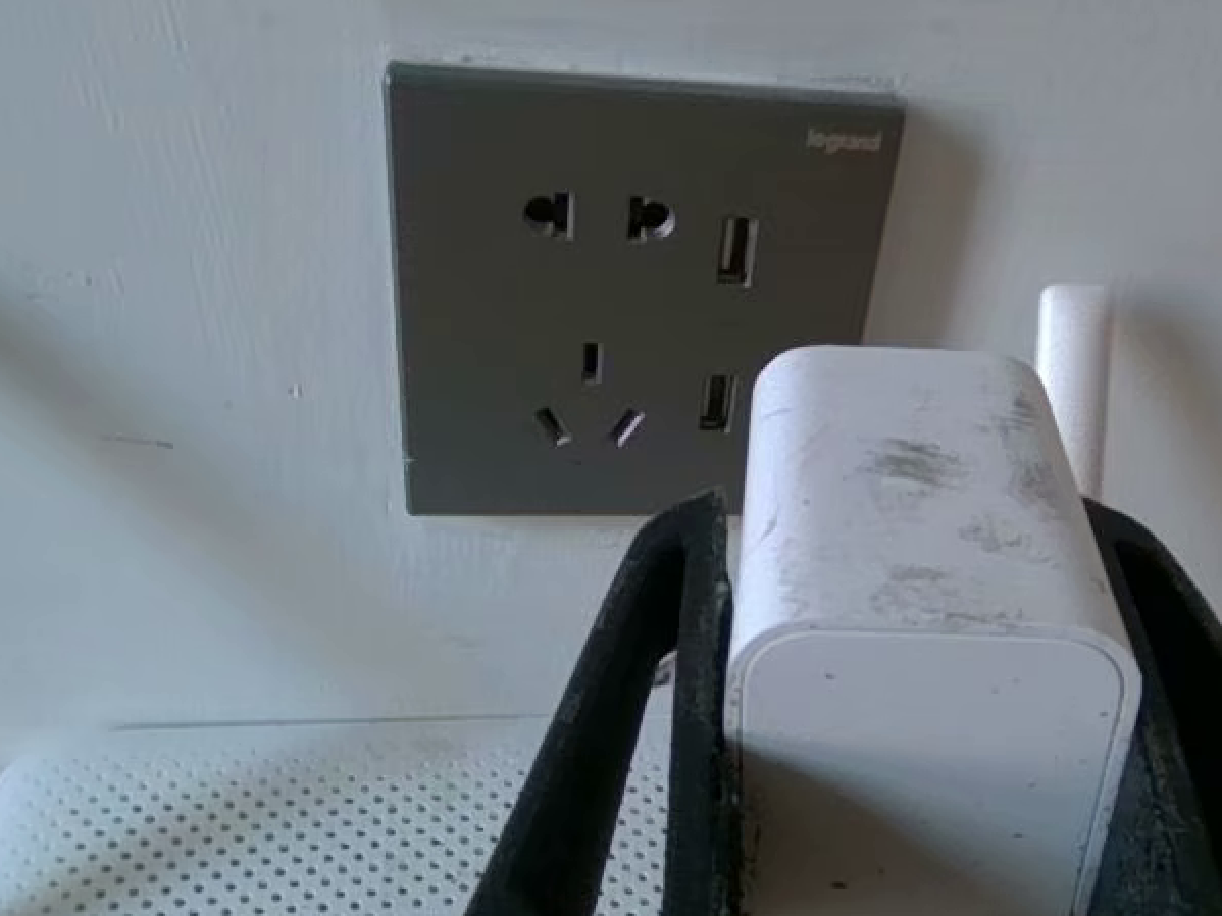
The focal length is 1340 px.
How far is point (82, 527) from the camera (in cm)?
26.7
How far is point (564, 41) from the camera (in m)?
0.226
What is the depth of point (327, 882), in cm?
26.8
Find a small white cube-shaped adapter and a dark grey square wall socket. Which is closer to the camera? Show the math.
Small white cube-shaped adapter: pixel (927, 664), depth ≈ 9.2 cm
Dark grey square wall socket: pixel (533, 353), depth ≈ 25.5 cm
Depths: 9.2 < 25.5
Closer: small white cube-shaped adapter
